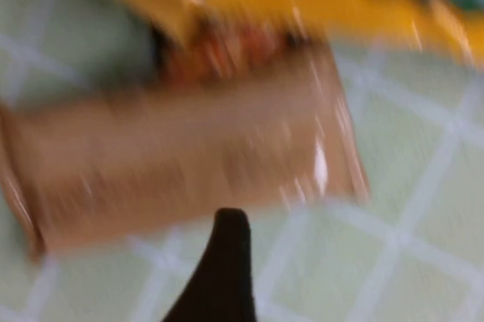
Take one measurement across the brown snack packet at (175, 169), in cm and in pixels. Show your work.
Physical size ≈ 5.0 cm
Edge pixels: (160, 86), (185, 220)
Size in the image = √((185 − 160)² + (220 − 86)²) = 136 px
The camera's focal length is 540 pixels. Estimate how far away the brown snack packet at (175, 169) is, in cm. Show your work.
Depth = focal length × physical size / size in the image = 540 × 5.0 / 136 = 19.9 cm
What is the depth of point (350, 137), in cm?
20.0
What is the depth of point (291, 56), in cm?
19.0
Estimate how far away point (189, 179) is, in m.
0.194
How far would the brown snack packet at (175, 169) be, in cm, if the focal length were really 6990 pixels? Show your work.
Depth = focal length × physical size / size in the image = 6990 × 5.0 / 136 = 257.0 cm
